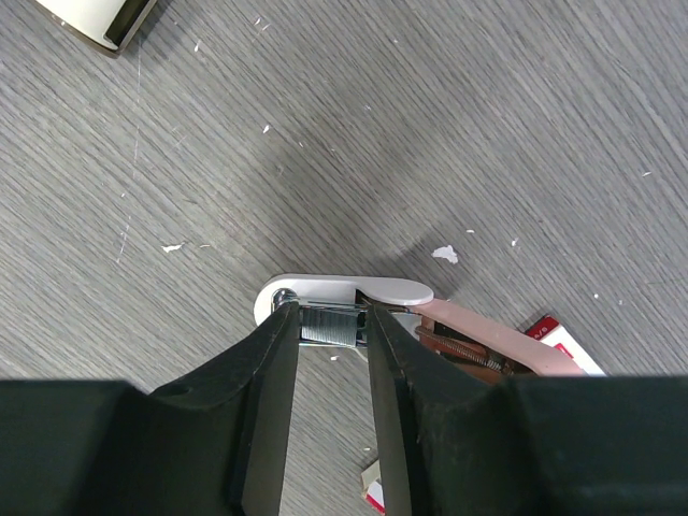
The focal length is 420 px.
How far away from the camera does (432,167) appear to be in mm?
157

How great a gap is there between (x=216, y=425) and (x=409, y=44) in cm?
13.9

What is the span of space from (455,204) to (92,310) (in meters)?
0.148

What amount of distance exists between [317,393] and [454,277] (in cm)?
7.6

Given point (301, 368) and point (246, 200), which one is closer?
point (246, 200)

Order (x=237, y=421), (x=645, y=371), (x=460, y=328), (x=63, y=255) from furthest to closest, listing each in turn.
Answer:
(x=645, y=371) > (x=63, y=255) > (x=460, y=328) > (x=237, y=421)

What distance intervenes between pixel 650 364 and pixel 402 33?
0.176 m

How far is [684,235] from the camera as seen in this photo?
6.66 inches

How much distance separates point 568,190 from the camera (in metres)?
0.162

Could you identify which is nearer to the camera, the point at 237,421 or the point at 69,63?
the point at 237,421

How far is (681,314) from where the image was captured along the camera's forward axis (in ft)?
0.588

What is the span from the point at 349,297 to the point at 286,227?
3.6 cm

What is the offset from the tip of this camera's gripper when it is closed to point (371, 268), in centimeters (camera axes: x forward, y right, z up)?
(1.8, 1.5, 1.6)

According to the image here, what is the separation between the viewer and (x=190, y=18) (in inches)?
5.48

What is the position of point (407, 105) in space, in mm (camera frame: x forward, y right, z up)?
(150, 25, 56)

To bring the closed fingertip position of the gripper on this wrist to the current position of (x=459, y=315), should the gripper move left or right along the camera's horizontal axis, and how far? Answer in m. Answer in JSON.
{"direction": "right", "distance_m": 0.044}

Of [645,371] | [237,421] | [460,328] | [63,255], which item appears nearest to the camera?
[237,421]

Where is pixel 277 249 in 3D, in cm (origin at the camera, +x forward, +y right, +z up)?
(16.3, -2.3, 0.5)

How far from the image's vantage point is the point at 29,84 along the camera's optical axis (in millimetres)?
143

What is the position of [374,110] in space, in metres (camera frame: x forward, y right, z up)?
(0.150, 0.013, 0.054)

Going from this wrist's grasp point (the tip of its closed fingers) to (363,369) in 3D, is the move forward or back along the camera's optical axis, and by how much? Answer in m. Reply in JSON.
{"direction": "forward", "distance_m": 0.031}

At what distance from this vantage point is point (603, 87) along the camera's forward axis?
0.496 ft

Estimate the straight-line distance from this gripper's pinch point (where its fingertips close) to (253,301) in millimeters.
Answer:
37

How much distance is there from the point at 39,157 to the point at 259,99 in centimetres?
8.2

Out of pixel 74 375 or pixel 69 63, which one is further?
pixel 74 375

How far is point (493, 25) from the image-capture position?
144 mm

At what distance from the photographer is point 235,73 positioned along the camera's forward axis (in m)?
0.145
